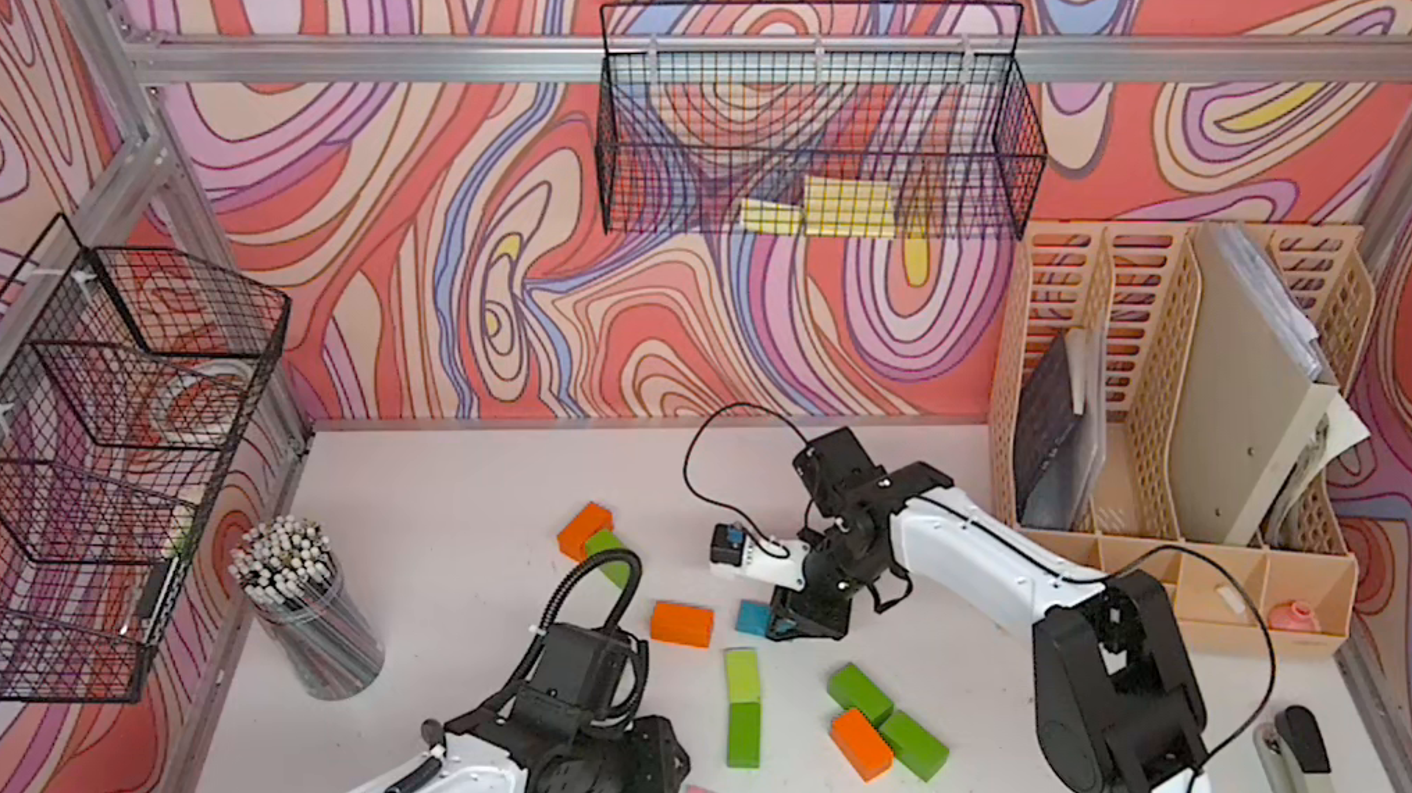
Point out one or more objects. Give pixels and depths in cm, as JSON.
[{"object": "green block", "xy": [742, 724], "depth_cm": 97.3}, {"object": "green block", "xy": [851, 686], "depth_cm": 98.8}, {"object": "grey stapler", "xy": [1294, 749], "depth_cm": 91.3}, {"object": "green block", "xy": [920, 752], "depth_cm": 94.0}, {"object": "dark tablet in organizer", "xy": [1059, 463], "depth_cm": 106.3}, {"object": "white folder in organizer", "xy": [1258, 413], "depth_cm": 88.3}]
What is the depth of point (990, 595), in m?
0.71
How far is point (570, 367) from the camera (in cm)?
120.5
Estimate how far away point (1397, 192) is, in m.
1.00
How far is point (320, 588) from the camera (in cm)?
88.1
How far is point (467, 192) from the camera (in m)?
1.03
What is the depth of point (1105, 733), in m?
0.64
